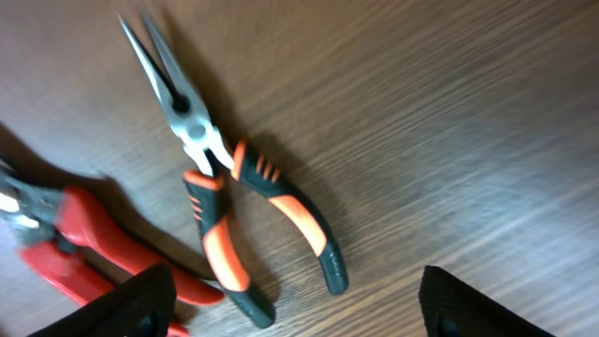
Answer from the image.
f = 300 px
From the viewpoint of this photo, the point at (352,26) is 14.4 cm away.
The distance from the camera to the point at (175,272) is 16.4 cm.
The camera sees the point at (21,223) at a depth of 15.3 cm.
The estimated depth of the point at (344,263) from the camera is 16.7 cm.
The distance from the camera to the point at (270,143) is 15.5 cm.
Between the point at (21,223) and the point at (344,263), the distance is 16.9 cm.
From where the picture was taken, the point at (183,237) is about 16.6 cm away.
